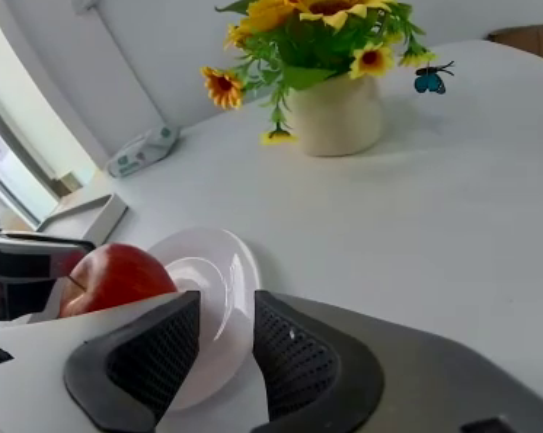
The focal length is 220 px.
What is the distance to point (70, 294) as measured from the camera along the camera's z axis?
10.3 centimetres

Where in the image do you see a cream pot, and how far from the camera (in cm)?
(337,118), 18.8 cm

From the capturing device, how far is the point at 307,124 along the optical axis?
0.202m

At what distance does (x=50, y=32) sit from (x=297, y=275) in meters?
0.918

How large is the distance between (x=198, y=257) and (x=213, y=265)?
0.78 inches

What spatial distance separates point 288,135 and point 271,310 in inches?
5.49

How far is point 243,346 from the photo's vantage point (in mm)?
124

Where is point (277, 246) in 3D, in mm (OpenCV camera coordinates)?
(5, 23, 175)

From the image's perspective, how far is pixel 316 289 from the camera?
0.142m

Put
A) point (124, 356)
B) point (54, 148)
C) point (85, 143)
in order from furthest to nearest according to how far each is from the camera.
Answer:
point (54, 148), point (85, 143), point (124, 356)

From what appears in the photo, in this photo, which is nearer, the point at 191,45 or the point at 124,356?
the point at 124,356

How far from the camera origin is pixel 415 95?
0.797 feet

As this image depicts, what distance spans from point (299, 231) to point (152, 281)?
11.3 centimetres

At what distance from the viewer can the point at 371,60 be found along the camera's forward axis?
137mm

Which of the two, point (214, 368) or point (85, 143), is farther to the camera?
point (85, 143)

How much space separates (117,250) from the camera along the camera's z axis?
0.372ft

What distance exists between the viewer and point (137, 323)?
0.067 m

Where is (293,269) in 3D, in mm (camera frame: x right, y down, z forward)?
(16, 37, 157)
